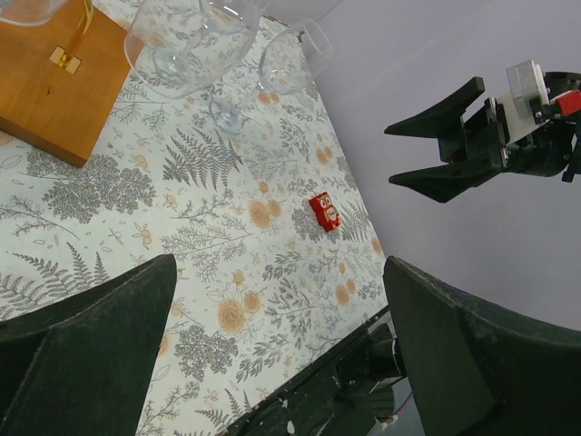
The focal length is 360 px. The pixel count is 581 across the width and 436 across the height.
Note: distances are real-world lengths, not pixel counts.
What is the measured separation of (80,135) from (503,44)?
0.766 metres

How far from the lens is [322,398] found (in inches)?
20.23

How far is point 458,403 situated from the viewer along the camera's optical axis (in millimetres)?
86

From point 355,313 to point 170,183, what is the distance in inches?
16.01

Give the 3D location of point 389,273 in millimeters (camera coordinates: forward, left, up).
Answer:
(141, -42, -21)

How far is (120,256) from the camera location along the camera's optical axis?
0.369 m

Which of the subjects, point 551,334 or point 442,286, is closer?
point 551,334

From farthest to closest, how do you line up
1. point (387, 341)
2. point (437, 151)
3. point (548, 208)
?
point (437, 151) > point (548, 208) > point (387, 341)

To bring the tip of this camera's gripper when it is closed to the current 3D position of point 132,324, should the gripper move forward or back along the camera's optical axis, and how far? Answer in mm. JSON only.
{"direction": "back", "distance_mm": 42}

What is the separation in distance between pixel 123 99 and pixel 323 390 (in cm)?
48.4

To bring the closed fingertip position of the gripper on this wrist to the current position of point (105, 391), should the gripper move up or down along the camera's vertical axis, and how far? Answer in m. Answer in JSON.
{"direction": "down", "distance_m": 0.026}

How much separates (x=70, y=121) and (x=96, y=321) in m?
0.346

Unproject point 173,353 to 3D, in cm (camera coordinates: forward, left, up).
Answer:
(37.4, 11.6, -14.0)

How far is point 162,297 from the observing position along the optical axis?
0.438ft

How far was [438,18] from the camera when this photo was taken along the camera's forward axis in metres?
0.761

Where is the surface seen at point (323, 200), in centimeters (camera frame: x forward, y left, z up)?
(67.7, -7.6, 4.0)

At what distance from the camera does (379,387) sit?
2.043 feet

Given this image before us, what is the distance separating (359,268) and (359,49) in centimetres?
54.3

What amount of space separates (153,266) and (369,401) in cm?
57.7

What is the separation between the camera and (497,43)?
0.697 metres

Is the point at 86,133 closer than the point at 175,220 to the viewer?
Yes

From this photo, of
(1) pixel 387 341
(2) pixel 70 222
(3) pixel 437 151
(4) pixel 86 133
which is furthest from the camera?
(3) pixel 437 151

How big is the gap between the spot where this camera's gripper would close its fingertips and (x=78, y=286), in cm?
26.5

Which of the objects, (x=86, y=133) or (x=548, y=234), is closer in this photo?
(x=86, y=133)

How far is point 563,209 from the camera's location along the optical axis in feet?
2.140

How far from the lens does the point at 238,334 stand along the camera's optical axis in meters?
0.444

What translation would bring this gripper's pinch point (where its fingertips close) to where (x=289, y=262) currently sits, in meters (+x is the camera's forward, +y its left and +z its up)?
(0.417, -0.011, -0.048)
